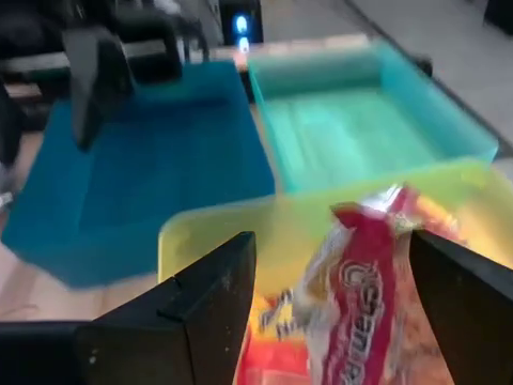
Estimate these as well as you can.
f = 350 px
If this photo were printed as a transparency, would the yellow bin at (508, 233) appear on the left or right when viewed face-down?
left
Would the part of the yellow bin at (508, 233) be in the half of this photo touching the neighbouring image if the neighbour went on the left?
no
